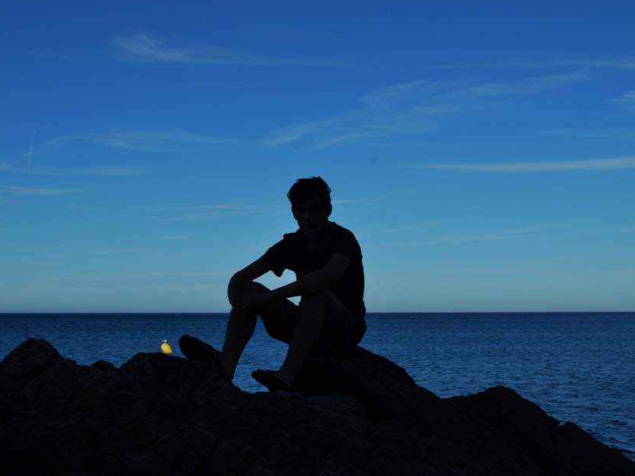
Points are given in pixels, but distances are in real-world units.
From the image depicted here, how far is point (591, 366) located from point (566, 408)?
78.9 ft

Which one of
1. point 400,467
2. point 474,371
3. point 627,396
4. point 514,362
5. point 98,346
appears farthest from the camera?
point 98,346

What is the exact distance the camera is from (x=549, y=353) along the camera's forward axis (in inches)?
2591

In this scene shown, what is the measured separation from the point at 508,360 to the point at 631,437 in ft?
112

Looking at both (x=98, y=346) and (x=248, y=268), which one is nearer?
(x=248, y=268)

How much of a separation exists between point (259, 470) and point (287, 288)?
6.57ft

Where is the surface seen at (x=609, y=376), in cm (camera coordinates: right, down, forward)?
(1704, 812, 4282)

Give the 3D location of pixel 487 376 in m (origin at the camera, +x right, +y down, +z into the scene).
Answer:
(9.79, 8.02, 42.08)

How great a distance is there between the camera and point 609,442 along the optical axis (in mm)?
21552

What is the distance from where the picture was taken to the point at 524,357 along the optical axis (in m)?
60.1

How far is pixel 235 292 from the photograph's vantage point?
7.35 m

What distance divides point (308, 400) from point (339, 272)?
1.26m

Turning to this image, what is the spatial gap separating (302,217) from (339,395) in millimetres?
1921

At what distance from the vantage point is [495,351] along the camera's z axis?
69204 mm

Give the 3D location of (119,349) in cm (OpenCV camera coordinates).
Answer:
(-1814, 1027, 6592)

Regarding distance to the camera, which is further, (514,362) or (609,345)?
(609,345)

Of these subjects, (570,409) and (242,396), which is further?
(570,409)

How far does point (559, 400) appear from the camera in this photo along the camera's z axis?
103 feet

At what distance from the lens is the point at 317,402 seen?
22.4 feet

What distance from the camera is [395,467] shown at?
222 inches

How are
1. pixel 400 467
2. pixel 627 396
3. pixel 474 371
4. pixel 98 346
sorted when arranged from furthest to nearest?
pixel 98 346
pixel 474 371
pixel 627 396
pixel 400 467

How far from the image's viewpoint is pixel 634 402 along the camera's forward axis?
31.1m

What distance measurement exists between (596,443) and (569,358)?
176 feet
